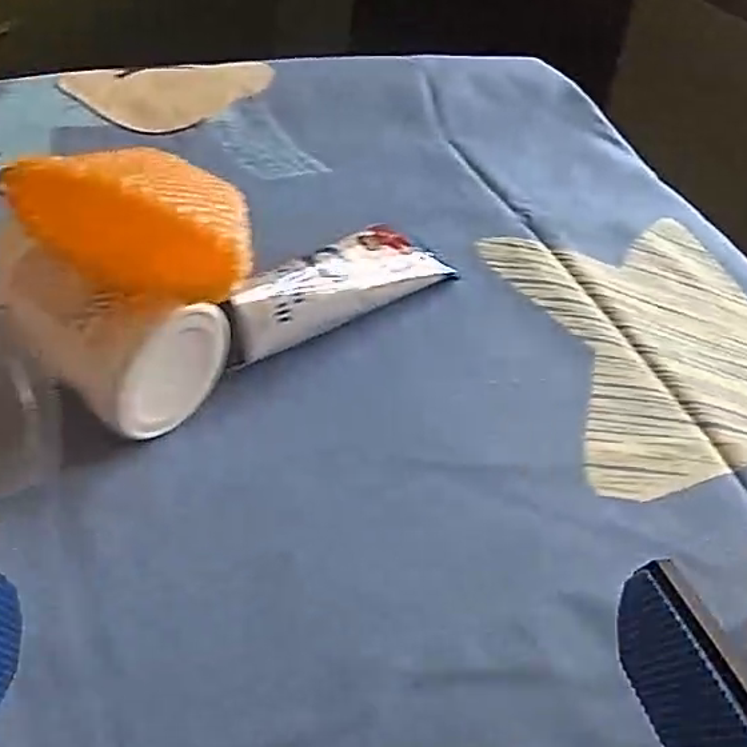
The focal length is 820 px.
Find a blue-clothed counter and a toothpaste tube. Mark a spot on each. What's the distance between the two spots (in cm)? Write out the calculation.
Blue-clothed counter: pixel (318, 684), depth ≈ 19.2 cm
Toothpaste tube: pixel (264, 324), depth ≈ 25.9 cm
Offset across the image ≈ 9.3 cm
Depth offset = 25.9 − 19.2 = 6.7 cm
Total distance = √(offset across the image² + depth offset²) = √(9.3² + 6.7²) = 11.5 cm
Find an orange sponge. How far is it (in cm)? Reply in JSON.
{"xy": [124, 218], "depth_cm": 20.1}
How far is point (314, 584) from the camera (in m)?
0.21
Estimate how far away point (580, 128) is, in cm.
47.5
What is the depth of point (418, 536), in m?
0.23
